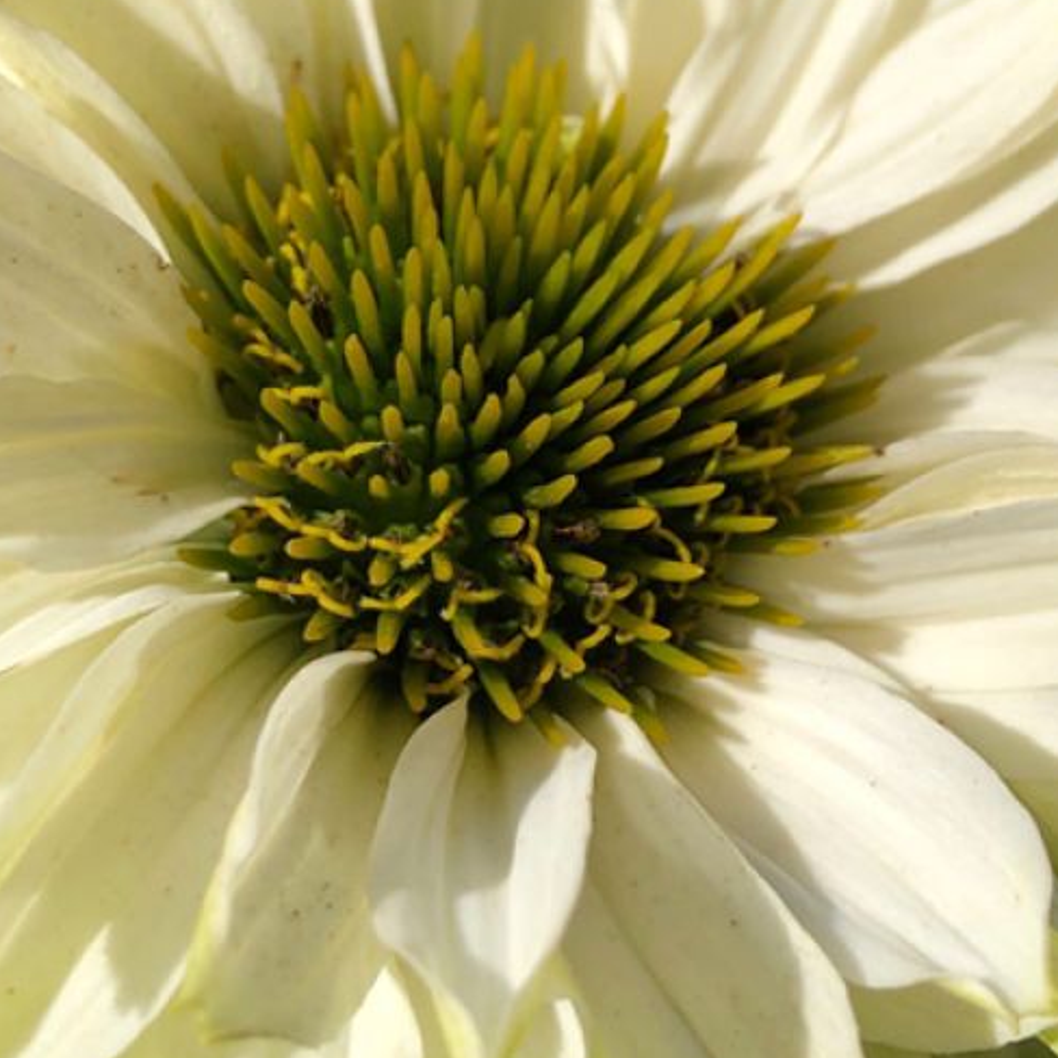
Does the flower center disc at <506, 391> have a width larger than 4.9cm? Answer yes or no. no
